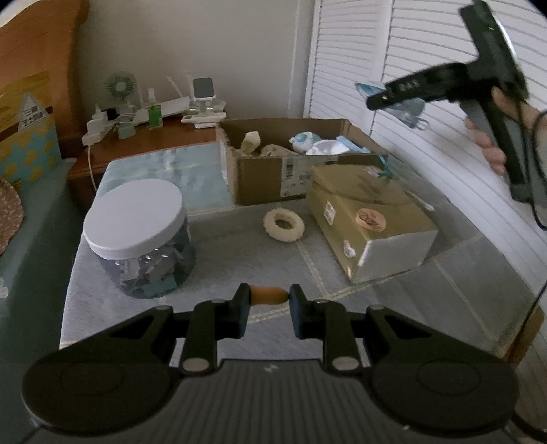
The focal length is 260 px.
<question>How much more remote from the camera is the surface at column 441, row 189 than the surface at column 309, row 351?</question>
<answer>Close to 0.211 meters.</answer>
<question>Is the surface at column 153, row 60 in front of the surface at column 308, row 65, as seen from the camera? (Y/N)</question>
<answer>Y.</answer>
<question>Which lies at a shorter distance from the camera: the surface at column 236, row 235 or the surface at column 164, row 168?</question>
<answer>the surface at column 236, row 235</answer>
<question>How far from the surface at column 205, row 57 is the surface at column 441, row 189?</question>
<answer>~0.849 meters</answer>
